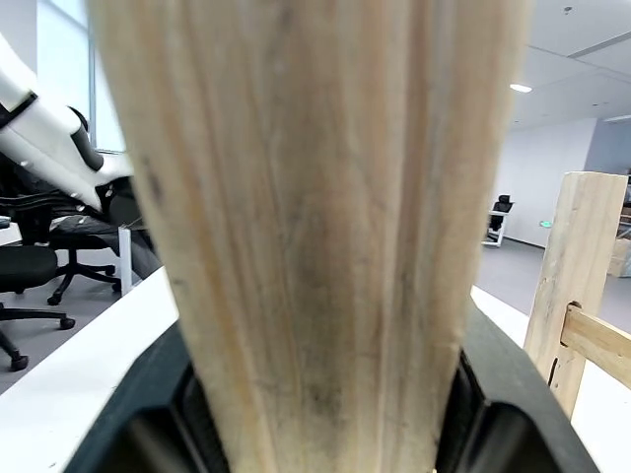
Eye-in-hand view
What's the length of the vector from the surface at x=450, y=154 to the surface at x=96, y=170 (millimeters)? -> About 345mm apart.
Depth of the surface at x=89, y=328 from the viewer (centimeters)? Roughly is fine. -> Looks like 39cm.
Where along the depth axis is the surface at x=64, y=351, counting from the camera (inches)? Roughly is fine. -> Estimated at 13in.
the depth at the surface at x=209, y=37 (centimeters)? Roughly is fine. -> Maybe 5cm.
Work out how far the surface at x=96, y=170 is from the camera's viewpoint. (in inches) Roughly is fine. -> Roughly 11in from the viewpoint.
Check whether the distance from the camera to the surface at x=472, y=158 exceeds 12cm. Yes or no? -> no
